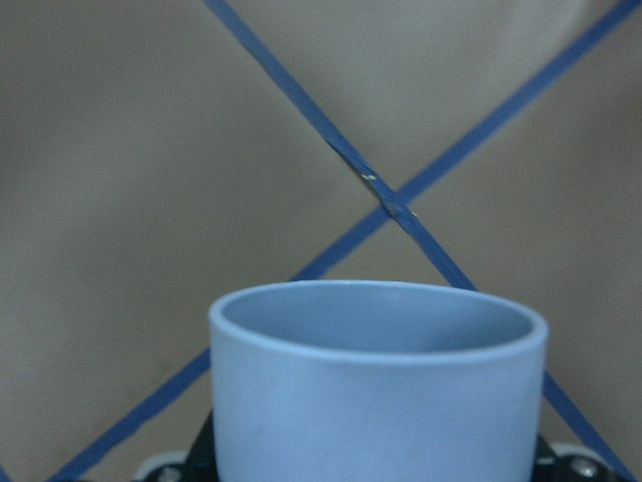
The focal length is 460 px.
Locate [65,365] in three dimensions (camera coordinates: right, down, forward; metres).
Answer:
(-0.128, 0.062, 0.227)

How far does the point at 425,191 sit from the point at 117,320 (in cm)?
17.2

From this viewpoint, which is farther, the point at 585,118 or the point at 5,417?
the point at 585,118

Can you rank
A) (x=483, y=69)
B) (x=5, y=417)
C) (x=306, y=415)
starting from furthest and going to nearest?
(x=483, y=69), (x=5, y=417), (x=306, y=415)

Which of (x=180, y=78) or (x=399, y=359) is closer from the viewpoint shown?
(x=399, y=359)

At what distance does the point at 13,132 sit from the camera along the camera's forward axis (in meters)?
0.234

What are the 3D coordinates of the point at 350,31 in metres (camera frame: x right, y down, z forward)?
(0.013, -0.114, 0.255)

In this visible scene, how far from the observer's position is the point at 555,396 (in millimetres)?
250

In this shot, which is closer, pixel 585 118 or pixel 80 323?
pixel 80 323

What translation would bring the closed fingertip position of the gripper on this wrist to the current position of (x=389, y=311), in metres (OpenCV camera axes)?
(0.012, -0.033, 0.012)

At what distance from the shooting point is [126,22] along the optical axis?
0.799 feet

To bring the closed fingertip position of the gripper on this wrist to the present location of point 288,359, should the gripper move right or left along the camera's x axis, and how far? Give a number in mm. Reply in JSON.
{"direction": "left", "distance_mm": 19}

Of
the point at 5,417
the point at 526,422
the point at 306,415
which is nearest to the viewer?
the point at 306,415

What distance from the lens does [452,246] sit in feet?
0.816

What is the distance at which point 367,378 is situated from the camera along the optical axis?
9.1 centimetres

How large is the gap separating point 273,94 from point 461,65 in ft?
0.354

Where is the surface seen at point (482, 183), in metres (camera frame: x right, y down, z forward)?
(0.086, -0.030, 0.256)

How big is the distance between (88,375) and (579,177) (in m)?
0.283

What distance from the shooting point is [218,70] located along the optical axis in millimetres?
244

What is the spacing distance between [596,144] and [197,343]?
0.249 meters

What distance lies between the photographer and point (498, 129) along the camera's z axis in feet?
0.857

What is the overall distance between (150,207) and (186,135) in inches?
1.63

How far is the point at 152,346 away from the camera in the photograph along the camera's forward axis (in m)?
0.232

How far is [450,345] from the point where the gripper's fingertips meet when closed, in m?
0.043

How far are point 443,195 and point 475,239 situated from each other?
1.17 inches

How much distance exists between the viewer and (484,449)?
0.096 m

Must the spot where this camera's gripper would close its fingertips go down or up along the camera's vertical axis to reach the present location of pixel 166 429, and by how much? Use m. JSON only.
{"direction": "down", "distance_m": 0.035}
